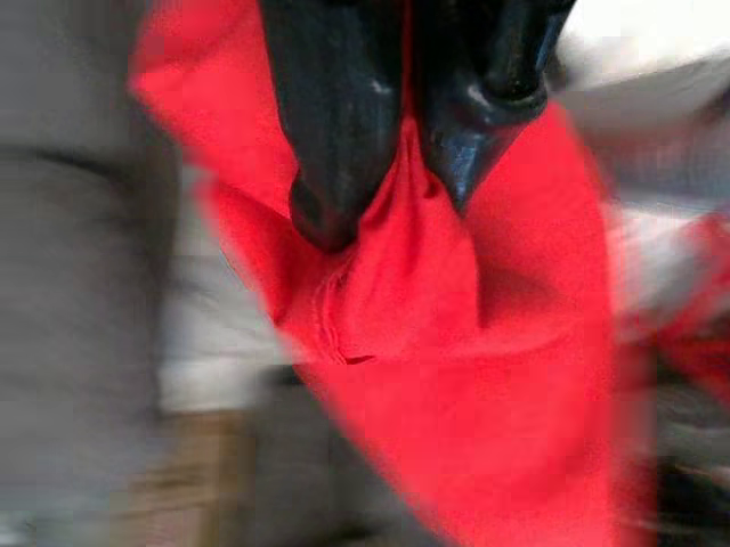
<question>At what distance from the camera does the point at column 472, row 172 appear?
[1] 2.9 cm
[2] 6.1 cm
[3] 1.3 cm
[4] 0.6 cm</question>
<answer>[2] 6.1 cm</answer>
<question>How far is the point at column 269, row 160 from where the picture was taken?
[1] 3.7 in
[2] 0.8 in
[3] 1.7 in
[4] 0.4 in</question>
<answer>[1] 3.7 in</answer>
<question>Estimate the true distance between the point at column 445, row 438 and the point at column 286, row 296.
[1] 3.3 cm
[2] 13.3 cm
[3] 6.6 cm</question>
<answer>[3] 6.6 cm</answer>
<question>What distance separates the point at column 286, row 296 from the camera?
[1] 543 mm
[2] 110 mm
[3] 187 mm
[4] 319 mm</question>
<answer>[2] 110 mm</answer>
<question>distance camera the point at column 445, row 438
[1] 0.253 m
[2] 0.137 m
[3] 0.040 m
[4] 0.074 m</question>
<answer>[2] 0.137 m</answer>
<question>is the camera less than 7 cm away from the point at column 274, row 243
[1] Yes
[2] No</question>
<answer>[2] No</answer>
